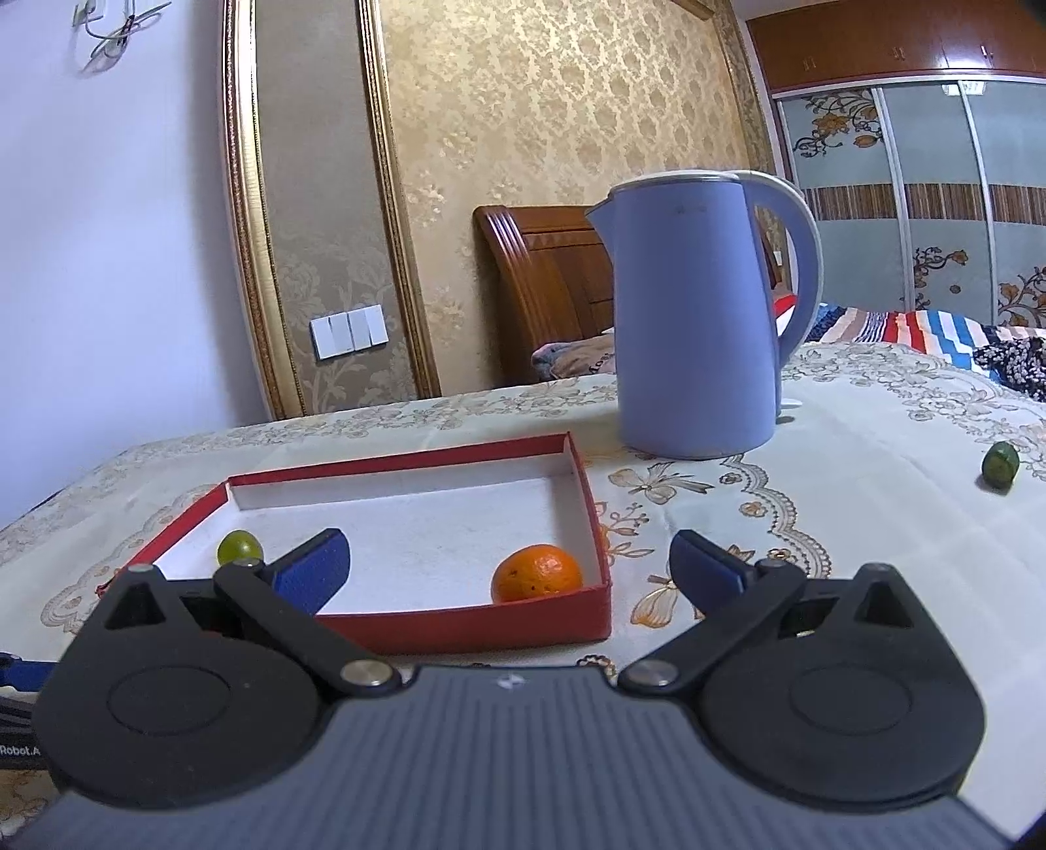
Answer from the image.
Prompt: If an ultrasonic sensor beside the lens pinged both, which echo would return last: the orange at (535, 571) or the kettle?
Response: the kettle

Prompt: Turn this picture upside down. Is the orange at (535, 571) then on the right or left of the kettle?
Response: right

Prompt: Pushing a blind up over this picture from the bottom, which disappears first: the kettle or the green fruit at (237, 544)?
Response: the green fruit

Prompt: When sorting by increasing size, is it an error if the orange at (535, 571) comes earlier than the kettle?
Response: no

Prompt: Would the orange at (535, 571) have a bigger row number than the kettle in an image array where row 0 is the top?
Response: yes

Prompt: Which side of the image has the kettle in it, left or right?
Response: right

